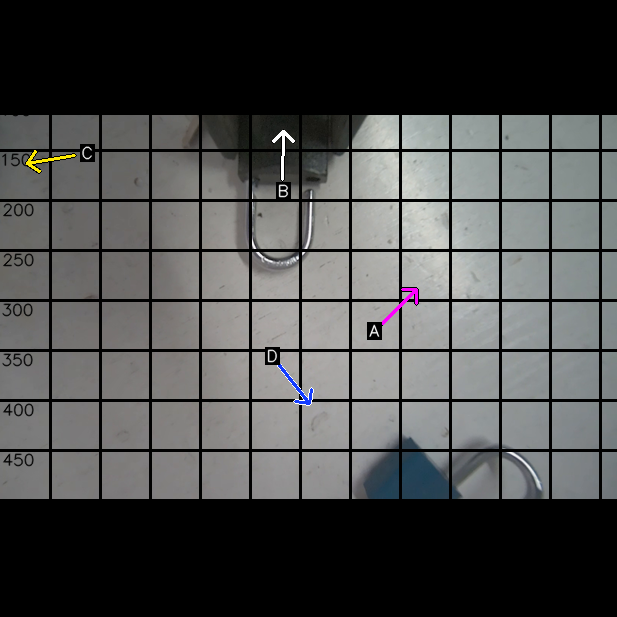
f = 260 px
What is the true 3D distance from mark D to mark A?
2.3 inches.
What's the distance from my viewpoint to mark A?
3.8 inches.
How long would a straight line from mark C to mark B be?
4.1 inches.
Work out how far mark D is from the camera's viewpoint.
4.0 inches.
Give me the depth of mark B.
3.0 inches.
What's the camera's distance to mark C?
3.4 inches.
